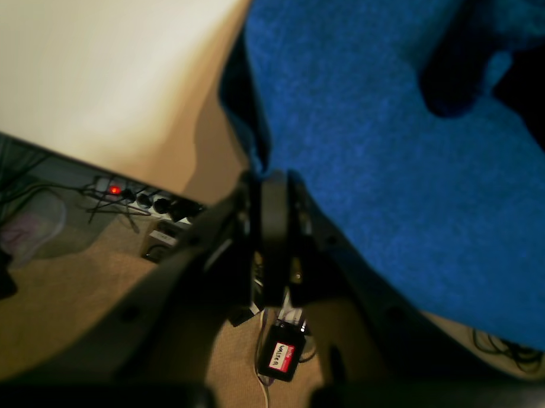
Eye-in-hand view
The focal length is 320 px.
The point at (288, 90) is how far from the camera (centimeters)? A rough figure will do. 14
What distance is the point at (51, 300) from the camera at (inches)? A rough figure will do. 35
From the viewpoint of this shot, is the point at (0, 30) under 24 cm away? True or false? True.
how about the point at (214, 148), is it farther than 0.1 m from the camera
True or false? True.
